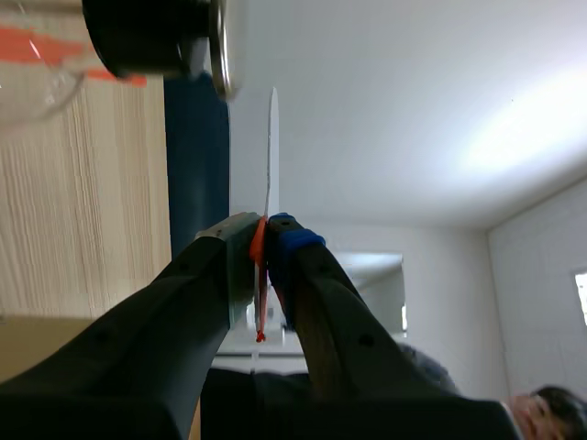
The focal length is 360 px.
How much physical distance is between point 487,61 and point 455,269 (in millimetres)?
1861

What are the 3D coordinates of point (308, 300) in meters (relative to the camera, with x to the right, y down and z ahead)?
(0.002, 0.020, 0.086)

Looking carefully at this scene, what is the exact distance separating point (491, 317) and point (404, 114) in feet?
6.188

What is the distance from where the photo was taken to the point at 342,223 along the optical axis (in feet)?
9.221

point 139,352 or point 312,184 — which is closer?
point 139,352

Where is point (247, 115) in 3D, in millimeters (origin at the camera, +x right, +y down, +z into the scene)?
(-228, -454, 1585)

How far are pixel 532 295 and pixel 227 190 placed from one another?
2.429m

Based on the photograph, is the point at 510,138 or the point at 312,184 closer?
the point at 510,138

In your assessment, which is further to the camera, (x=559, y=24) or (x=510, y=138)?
(x=510, y=138)

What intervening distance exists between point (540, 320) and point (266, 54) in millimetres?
2271

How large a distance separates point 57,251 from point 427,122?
156.3 cm

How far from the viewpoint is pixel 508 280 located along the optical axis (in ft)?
8.372

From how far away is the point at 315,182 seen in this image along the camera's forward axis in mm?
2165

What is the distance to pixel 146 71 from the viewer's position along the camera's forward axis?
11.1 cm

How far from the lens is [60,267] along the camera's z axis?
0.271 meters

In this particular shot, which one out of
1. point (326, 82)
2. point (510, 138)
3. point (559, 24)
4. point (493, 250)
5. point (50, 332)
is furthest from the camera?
point (493, 250)

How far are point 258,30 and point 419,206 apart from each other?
1.685 metres

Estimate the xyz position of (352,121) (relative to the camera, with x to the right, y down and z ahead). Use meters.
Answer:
(0.238, -0.427, 1.589)

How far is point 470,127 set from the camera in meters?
1.590

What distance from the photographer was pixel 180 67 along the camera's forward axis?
0.355ft

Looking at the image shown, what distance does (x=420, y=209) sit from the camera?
2.479 meters

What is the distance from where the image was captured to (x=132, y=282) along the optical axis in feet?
1.325

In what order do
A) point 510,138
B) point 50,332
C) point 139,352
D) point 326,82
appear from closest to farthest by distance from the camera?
point 139,352 < point 50,332 < point 326,82 < point 510,138
